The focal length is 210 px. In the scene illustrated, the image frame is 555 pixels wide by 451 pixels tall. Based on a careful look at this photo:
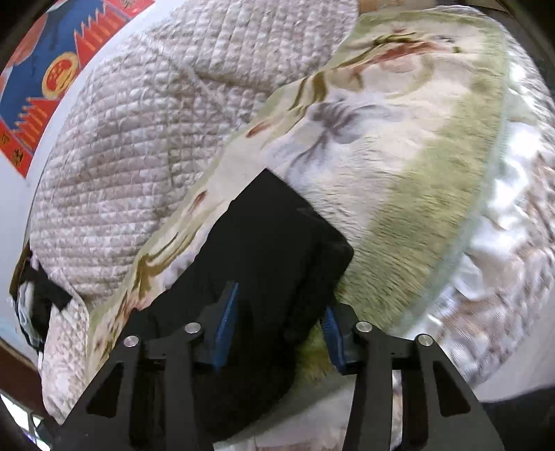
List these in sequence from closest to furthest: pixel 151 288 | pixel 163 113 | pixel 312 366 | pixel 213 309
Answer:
pixel 213 309 → pixel 312 366 → pixel 151 288 → pixel 163 113

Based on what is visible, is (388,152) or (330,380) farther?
(388,152)

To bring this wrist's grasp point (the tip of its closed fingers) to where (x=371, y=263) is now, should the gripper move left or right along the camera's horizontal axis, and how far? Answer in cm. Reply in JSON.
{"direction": "right", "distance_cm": 5.5}

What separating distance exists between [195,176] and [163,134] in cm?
13.3

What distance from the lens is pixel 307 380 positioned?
0.346ft

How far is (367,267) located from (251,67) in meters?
0.512

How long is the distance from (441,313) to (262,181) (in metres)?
0.178

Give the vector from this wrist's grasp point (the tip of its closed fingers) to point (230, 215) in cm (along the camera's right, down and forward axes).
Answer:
(-4.3, -5.2, 6.5)

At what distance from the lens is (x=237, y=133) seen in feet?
1.354

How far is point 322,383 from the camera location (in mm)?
100

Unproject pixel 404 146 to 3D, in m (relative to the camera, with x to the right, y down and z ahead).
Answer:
(0.093, -0.062, 0.125)

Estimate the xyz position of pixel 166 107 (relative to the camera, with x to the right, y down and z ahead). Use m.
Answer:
(-0.246, -0.281, 0.371)

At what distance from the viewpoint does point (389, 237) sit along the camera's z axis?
0.372 ft

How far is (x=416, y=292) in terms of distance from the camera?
3.63 inches

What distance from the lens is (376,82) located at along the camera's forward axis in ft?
0.666

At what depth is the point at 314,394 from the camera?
10.0cm

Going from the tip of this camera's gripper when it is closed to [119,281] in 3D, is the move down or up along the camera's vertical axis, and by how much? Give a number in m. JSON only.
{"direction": "down", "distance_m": 0.111}

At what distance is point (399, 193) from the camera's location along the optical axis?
0.376 ft

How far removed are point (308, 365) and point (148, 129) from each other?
1.663 ft

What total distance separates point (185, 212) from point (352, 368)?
41.2 cm

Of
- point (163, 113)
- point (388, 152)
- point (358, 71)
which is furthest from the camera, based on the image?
point (163, 113)

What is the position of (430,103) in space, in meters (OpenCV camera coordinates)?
(0.145, -0.121, 0.133)

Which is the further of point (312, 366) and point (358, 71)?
point (358, 71)

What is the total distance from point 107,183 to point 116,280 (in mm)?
293

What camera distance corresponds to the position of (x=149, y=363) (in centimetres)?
5.5

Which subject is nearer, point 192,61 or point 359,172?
point 359,172

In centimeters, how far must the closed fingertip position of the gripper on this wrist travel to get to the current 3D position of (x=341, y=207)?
7.3
